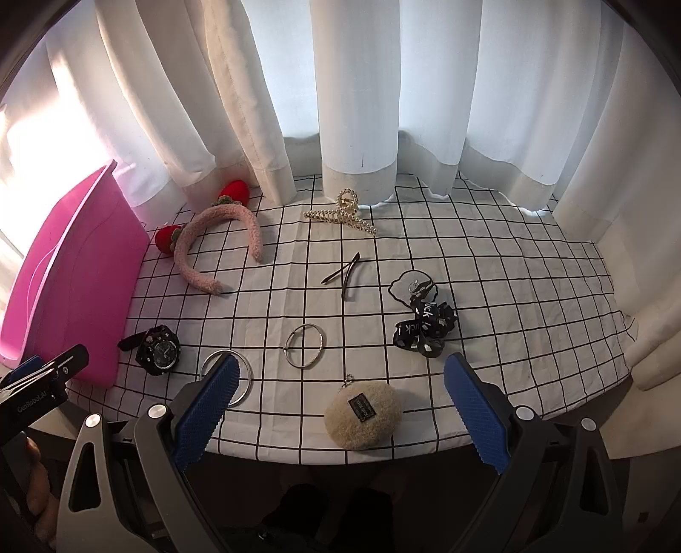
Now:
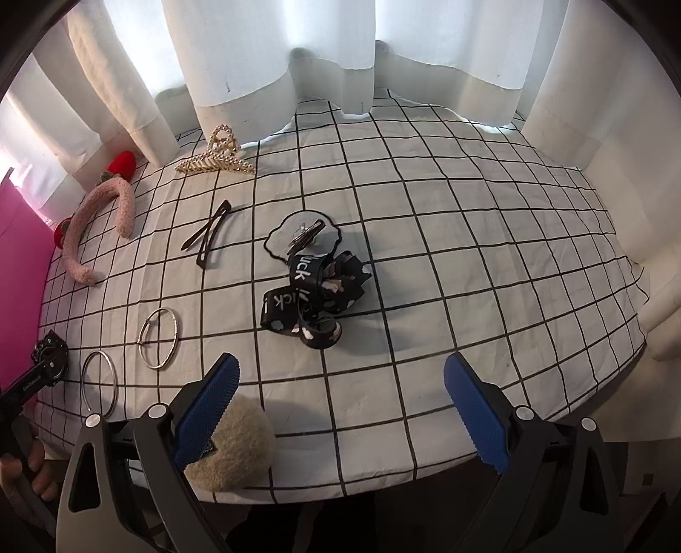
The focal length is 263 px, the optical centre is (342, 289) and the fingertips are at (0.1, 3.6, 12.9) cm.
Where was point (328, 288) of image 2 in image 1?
[440, 323]
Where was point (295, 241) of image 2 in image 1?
[417, 292]
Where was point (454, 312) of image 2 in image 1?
[500, 343]
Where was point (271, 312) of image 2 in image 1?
[402, 334]
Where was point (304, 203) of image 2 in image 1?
[412, 264]
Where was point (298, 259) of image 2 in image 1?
[423, 304]
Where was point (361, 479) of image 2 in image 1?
[448, 437]
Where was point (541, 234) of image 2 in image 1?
[556, 296]
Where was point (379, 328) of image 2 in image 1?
[459, 349]
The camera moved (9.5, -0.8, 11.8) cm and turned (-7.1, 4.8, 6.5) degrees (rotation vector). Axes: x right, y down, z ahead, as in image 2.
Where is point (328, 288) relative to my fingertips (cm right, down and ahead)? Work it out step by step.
Same point in image 1: (440, 323)
Lens distortion: too large to triangulate
Depth by eye ≈ 16.3 cm
Right of the camera = (x - centre x) * depth / focal length = (328 - 342) * 16.3 / 263 = -0.9 cm
Down from the camera = (y - centre y) * depth / focal length = (288 - 289) * 16.3 / 263 = -0.1 cm
From the fingertips = (right, down, depth) - fingertips = (-0.9, -0.1, 16.3) - (0.1, 3.6, 12.9) = (-1.0, -3.7, 3.4) cm
If I closed now, would that point be between the fingertips? no
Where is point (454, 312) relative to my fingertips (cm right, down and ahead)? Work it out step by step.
Same point in image 1: (500, 343)
Lens distortion: too large to triangulate
Depth by eye ≈ 18.5 cm
Right of the camera ≈ 8.5 cm
Down from the camera ≈ 1.7 cm
From the fingertips = (right, down, depth) - fingertips = (8.5, 1.7, 18.5) - (0.1, 3.6, 12.9) = (8.4, -1.9, 5.6) cm
If I closed now, would that point be between the fingertips? no
